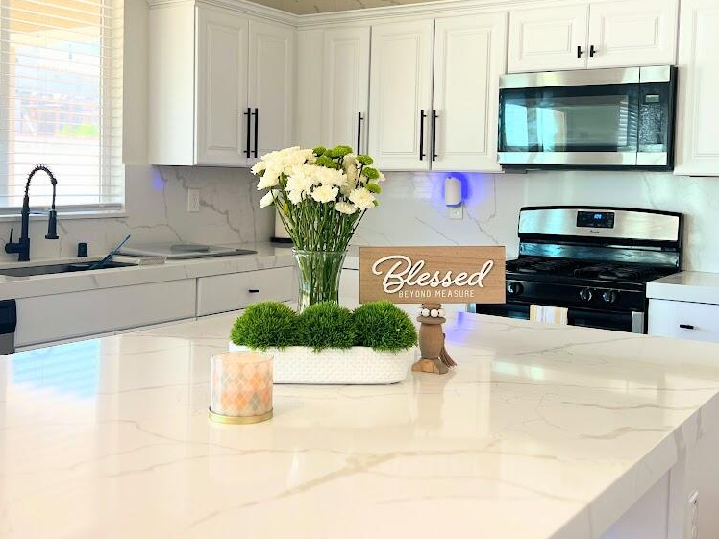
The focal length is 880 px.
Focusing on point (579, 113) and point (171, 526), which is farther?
point (579, 113)

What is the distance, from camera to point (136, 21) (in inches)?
164

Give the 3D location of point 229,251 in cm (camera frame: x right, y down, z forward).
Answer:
(-64, -9, 430)

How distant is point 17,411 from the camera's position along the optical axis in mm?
1386

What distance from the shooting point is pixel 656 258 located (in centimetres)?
405

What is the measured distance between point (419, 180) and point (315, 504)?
3810 millimetres

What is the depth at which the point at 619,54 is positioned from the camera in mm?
3804

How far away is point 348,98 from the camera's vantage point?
457cm

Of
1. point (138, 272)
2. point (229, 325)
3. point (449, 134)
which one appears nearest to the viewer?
point (229, 325)

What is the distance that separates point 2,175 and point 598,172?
8.89ft

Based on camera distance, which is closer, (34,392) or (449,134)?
(34,392)

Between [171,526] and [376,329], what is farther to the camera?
[376,329]

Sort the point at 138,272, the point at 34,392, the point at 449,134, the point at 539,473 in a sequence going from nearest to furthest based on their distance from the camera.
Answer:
1. the point at 539,473
2. the point at 34,392
3. the point at 138,272
4. the point at 449,134

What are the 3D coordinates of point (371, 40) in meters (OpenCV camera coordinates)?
(0.06, -1.18, 4.48)

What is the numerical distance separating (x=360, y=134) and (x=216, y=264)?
115 centimetres

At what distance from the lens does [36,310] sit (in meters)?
3.09

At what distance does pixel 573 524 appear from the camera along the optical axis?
41.3 inches

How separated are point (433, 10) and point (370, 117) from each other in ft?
2.06

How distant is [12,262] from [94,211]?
0.52 m

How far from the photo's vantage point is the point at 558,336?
7.00 feet

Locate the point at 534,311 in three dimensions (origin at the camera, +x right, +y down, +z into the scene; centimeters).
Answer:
(75, 18, 383)

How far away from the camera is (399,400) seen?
153cm

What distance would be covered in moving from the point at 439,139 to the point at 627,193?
0.92m
